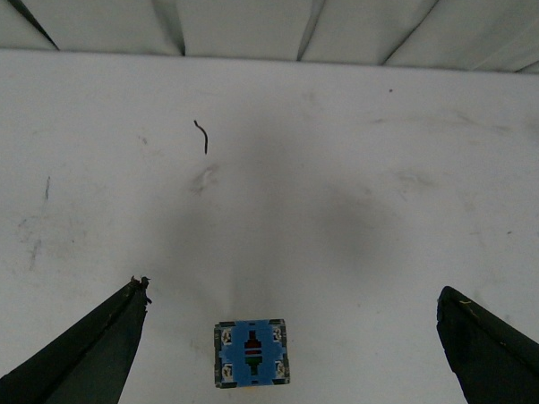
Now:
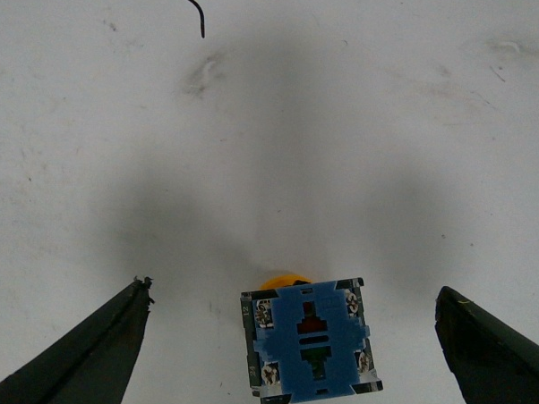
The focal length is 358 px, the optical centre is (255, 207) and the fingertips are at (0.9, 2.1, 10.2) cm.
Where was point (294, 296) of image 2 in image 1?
[244, 326]
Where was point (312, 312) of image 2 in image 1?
[254, 336]
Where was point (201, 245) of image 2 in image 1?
[190, 298]
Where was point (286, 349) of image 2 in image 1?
[237, 357]
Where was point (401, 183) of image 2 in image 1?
[332, 266]
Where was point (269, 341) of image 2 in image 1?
[228, 351]
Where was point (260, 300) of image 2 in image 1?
[225, 328]
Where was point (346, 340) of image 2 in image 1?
[271, 353]
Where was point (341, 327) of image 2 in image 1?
[269, 346]
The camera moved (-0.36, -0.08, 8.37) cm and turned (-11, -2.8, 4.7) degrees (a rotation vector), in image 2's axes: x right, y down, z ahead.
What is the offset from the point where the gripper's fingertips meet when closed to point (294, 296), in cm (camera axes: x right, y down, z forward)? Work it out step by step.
In image 1: (244, 326)
Lens distortion: small
Without the rotation = (244, 326) rotated by (11, 2.8, -4.7) degrees = (268, 253)
Shift in y = 253 - 296 = -43 px
Pixels from centre = 253 - 207 = 46 px
Depth = (focal length * move down - pixels from centre * move ahead) / shift = (358 * (-0.08) - 46 * 8.37) / (-43) = (-28.64 - 385.02) / (-43) = -413.66 / (-43) = 9.6 cm
Right of the camera = (x - centre x) * depth / focal length = (294 - 255) * 9.6 / 358 = 1.0 cm
Down from the camera = (y - centre y) * depth / focal length = (296 - 207) * 9.6 / 358 = 2.4 cm
Offset = (right, down, depth) - fingertips = (1.0, 2.4, 9.6) - (0.9, 2.1, 10.2) = (0.1, 0.3, -0.6) cm
Would closing now pinch that exact spot? yes
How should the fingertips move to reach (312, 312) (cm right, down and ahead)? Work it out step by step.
In image 1: (254, 336)
Lens distortion: small
Without the rotation = (254, 336) rotated by (11, 2.8, -4.7) degrees = (279, 262)
Shift in y = 262 - 312 = -50 px
Pixels from centre = 262 - 207 = 55 px
Depth = (focal length * move down - pixels from centre * move ahead) / shift = (358 * (-0.08) - 55 * 8.37) / (-50) = (-28.64 - 460.35) / (-50) = -488.99 / (-50) = 9.8 cm
Right of the camera = (x - centre x) * depth / focal length = (312 - 255) * 9.8 / 358 = 1.6 cm
Down from the camera = (y - centre y) * depth / focal length = (312 - 207) * 9.8 / 358 = 2.9 cm
Offset = (right, down, depth) - fingertips = (1.6, 2.9, 9.8) - (0.9, 2.1, 10.2) = (0.7, 0.8, -0.4) cm
Would closing now pinch that exact spot? yes
